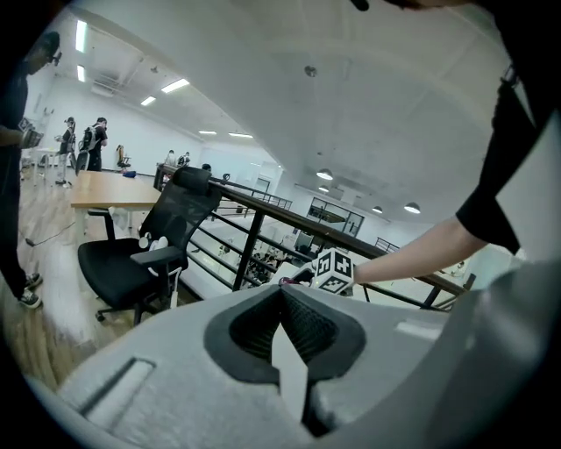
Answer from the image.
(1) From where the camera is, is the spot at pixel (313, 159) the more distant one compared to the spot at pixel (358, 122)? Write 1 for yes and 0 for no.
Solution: 1
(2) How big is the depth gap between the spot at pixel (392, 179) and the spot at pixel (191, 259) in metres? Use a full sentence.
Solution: Taking the spot at pixel (191, 259) as the reference, the spot at pixel (392, 179) is farther away by 2.67 m.
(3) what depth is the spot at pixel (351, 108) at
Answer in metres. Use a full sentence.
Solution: The camera's distance to the spot at pixel (351, 108) comes out to 2.08 m.
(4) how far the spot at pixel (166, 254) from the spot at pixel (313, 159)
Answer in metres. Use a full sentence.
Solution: The vector from the spot at pixel (166, 254) to the spot at pixel (313, 159) has a length of 5.62 m.
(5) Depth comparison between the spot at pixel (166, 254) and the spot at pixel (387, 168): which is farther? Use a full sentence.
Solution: Between the spot at pixel (166, 254) and the spot at pixel (387, 168), the more distant from the lens is the spot at pixel (387, 168).
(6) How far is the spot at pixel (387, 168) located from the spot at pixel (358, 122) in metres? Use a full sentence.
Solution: A string stretched from the spot at pixel (387, 168) to the spot at pixel (358, 122) would measure 2.06 m.
